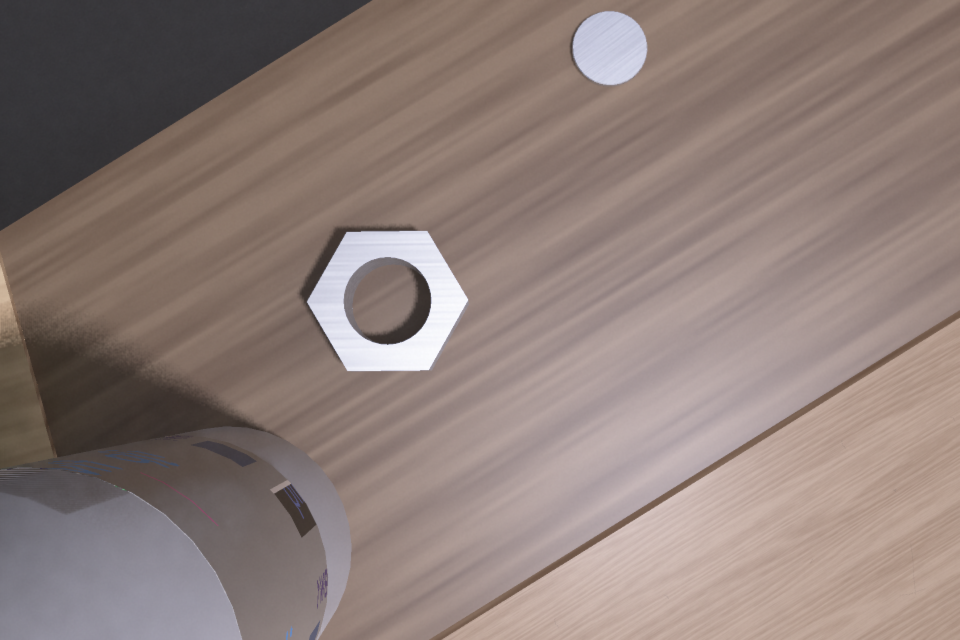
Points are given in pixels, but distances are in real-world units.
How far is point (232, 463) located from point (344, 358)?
0.165 feet

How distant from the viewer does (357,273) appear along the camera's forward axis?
0.817ft

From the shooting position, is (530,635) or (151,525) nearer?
(151,525)

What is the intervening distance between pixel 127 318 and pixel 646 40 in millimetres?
145

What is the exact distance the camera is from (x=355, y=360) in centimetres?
24.3

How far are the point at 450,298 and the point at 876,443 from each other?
70.3 cm

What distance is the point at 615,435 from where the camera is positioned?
259 millimetres

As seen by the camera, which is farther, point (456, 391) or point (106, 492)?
point (456, 391)

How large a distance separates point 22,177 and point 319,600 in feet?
0.387

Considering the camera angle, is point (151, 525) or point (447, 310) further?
point (447, 310)

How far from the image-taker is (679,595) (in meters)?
0.852

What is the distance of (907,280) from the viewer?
0.261 m

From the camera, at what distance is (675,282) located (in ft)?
0.857

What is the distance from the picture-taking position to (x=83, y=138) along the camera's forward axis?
24.1 cm

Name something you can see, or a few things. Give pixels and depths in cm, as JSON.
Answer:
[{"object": "nut", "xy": [345, 283], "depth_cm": 24.4}]

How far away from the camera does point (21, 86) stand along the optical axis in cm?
20.3

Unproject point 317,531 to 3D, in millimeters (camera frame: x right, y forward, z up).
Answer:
(-33, 217, -43)

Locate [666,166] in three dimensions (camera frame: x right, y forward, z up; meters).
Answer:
(0.046, 0.263, 0.038)
